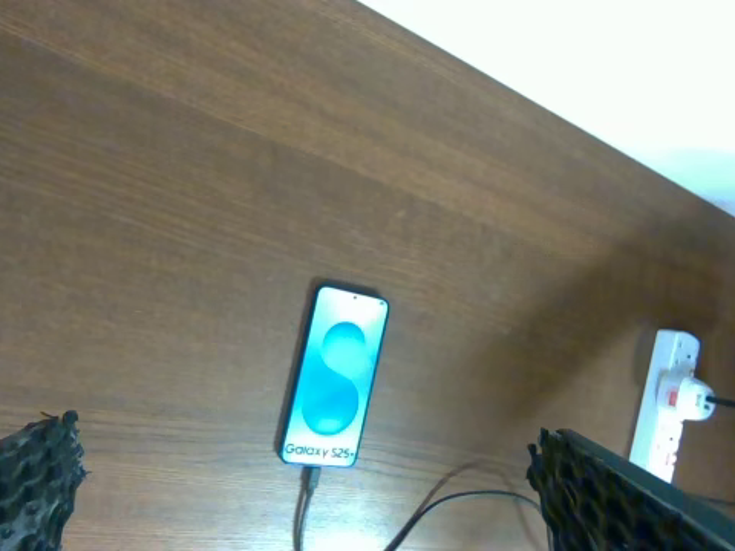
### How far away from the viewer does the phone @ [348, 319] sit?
44.6 cm.

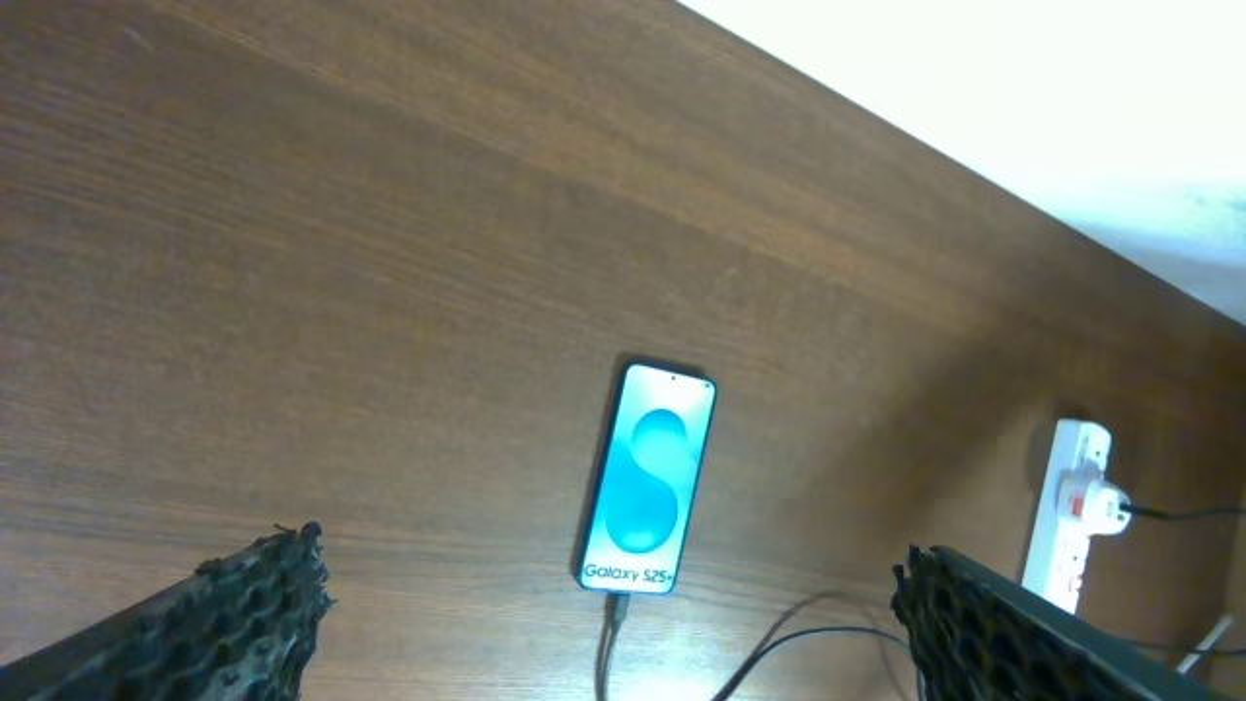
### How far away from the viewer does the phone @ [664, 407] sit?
44.6 cm.

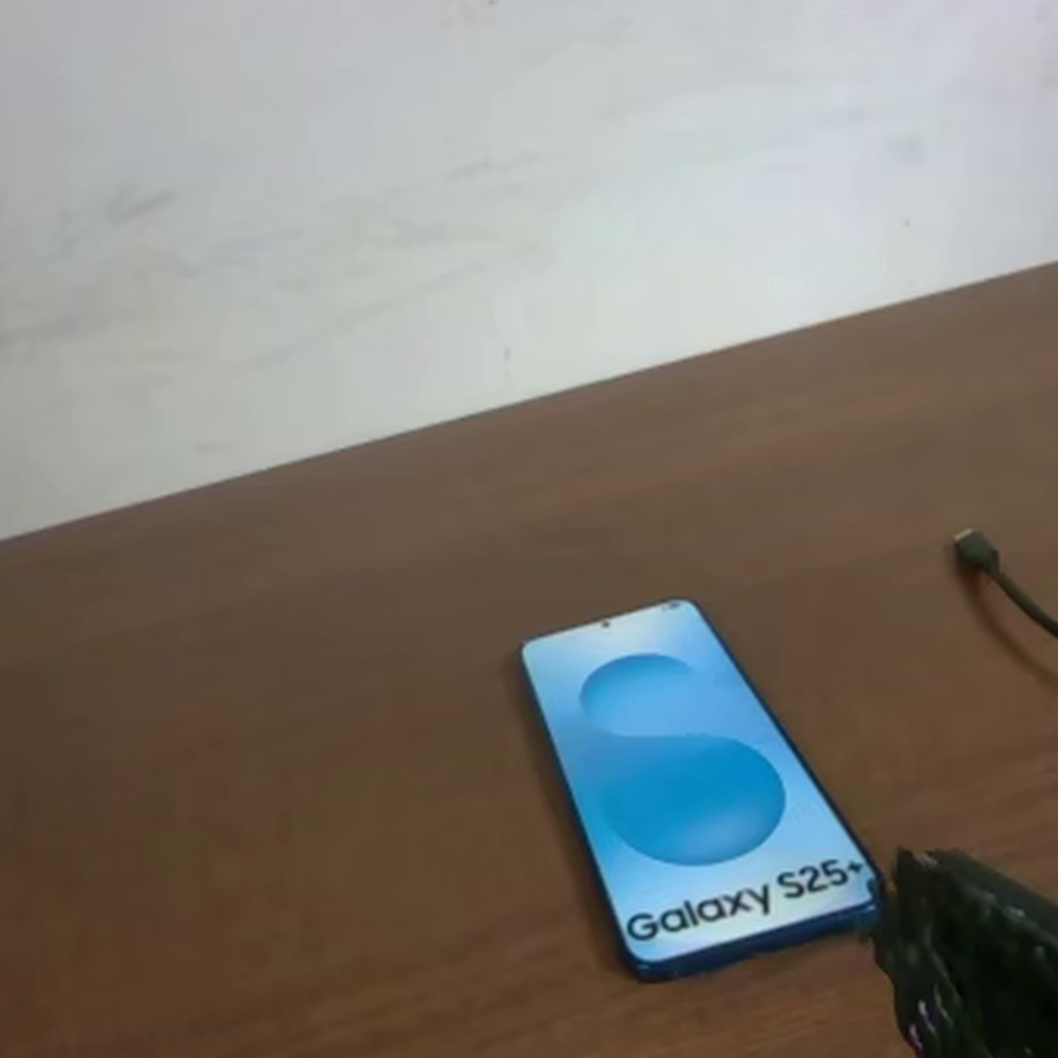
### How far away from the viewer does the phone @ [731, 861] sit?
29.4 cm.

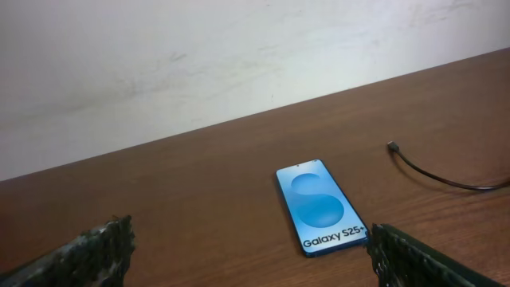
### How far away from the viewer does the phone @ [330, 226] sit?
29.4 cm.

